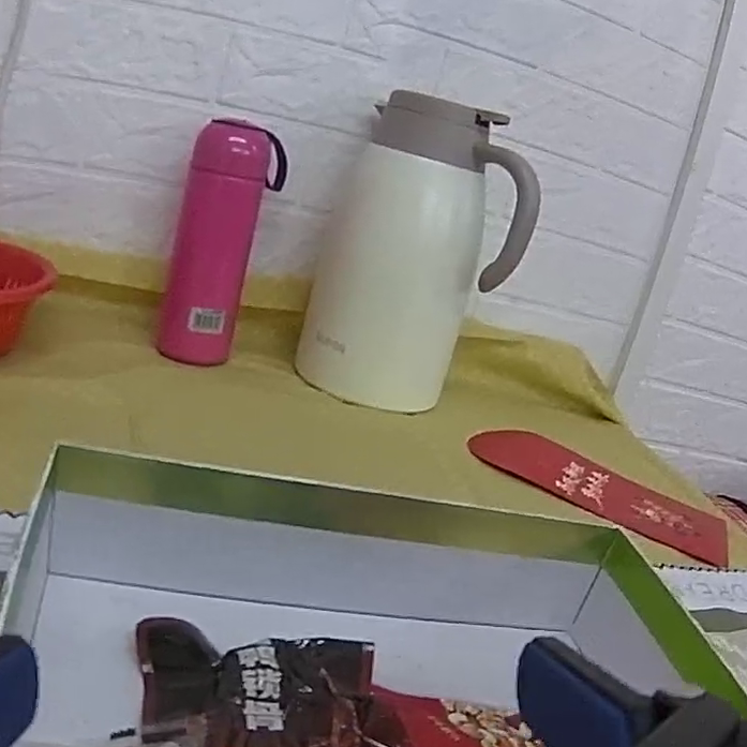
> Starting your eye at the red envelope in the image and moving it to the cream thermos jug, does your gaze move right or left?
left
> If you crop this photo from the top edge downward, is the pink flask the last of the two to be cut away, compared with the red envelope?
no
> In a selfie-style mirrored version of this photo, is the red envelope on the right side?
no
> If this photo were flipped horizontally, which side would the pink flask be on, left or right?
right
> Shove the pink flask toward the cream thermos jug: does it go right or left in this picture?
right
